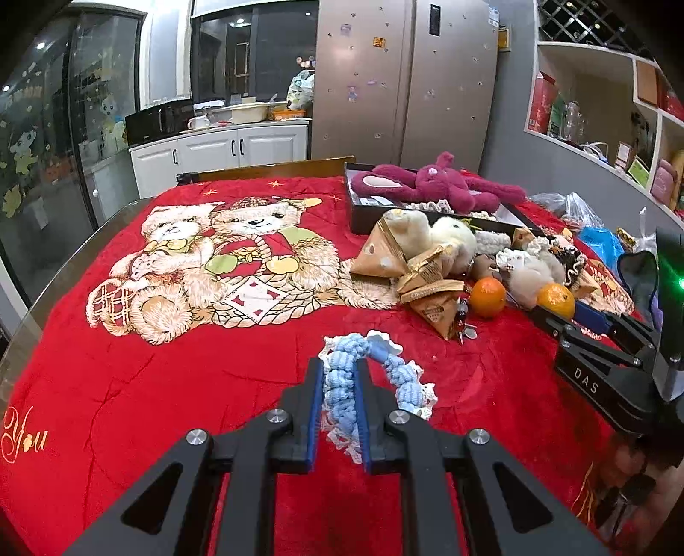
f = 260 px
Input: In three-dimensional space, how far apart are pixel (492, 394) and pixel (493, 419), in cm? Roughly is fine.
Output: 2 cm
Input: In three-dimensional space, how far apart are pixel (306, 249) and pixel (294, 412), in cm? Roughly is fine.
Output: 23 cm
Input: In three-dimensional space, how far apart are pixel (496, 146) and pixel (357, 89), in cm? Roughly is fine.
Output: 77 cm
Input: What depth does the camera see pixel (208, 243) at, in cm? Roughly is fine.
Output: 29 cm
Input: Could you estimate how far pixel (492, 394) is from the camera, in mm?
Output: 162 mm
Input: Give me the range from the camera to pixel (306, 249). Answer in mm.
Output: 290 mm
